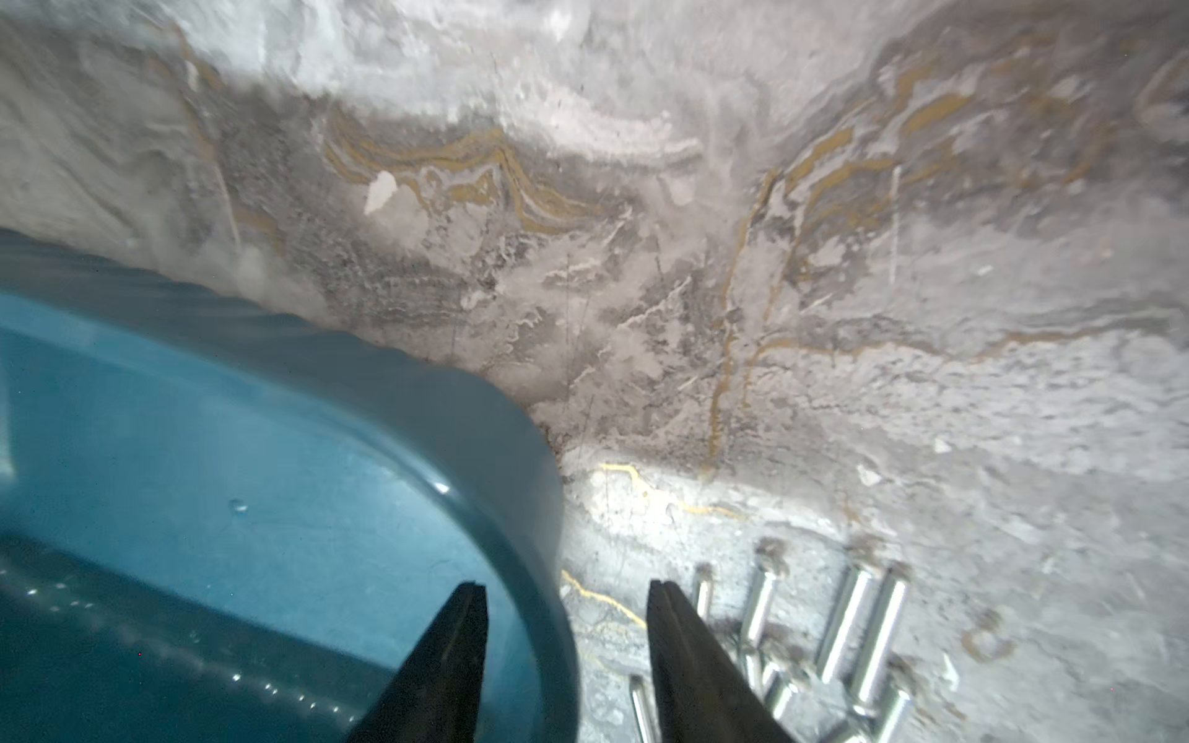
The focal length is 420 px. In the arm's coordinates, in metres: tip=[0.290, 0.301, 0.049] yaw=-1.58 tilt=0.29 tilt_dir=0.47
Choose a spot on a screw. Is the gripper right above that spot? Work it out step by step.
Screw: pixel (861, 576)
Spot straight below the gripper: (595, 514)
Offset right in the picture ≈ 0.076 m
Offset up in the picture ≈ -0.009 m
Picture right, in the arm's axes = (cos(yaw), sin(yaw)) = (cos(-1.58), sin(-1.58)) = (-0.009, -1.000)
Picture up, in the arm's axes = (-sin(yaw), cos(yaw)) = (1.000, -0.009)
Move = offset right * picture right + offset up * picture up = 0.076 * (-0.009, -1.000) + (-0.009) * (1.000, -0.009) = (-0.010, -0.076) m
Goal = tip + move = (0.290, 0.301) + (-0.010, -0.076) = (0.280, 0.225) m
Length of the move = sqrt((-0.010)^2 + (-0.076)^2) = 0.077 m
Lined up (within 0.02 m)? 0.077 >= 0.02, so no
